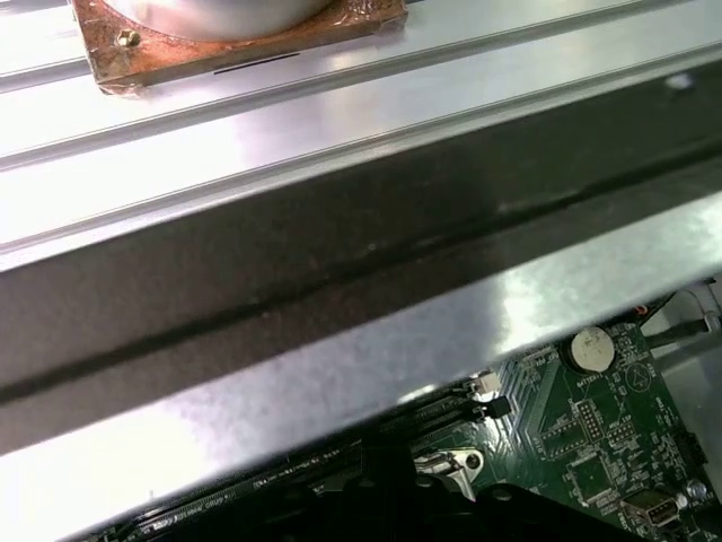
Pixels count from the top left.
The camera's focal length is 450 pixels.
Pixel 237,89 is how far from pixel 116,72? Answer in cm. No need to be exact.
5 cm.
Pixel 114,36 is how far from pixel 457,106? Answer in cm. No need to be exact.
17 cm.
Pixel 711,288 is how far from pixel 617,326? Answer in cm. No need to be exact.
7 cm.
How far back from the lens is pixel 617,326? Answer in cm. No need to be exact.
20 cm.
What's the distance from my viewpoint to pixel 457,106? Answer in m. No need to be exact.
0.23 m.
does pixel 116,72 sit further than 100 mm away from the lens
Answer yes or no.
Yes.
